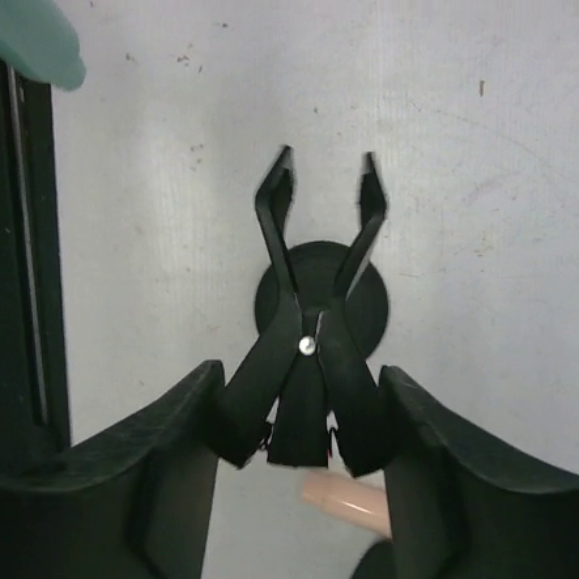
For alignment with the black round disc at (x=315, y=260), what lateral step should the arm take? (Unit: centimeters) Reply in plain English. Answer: The lateral shift required before the jaws line up with the black round disc at (x=315, y=260) is 0.7 centimeters right.
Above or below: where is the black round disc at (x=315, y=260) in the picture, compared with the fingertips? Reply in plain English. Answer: In the picture, the black round disc at (x=315, y=260) is above the fingertips.
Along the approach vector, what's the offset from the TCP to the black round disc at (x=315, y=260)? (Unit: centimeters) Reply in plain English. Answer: Projected onto the approach axis, the distance from the fingertips to the black round disc at (x=315, y=260) comes to 21.2 centimeters.
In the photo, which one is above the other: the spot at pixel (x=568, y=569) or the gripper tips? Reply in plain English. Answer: The gripper tips appear above the spot at pixel (x=568, y=569) in the photo.
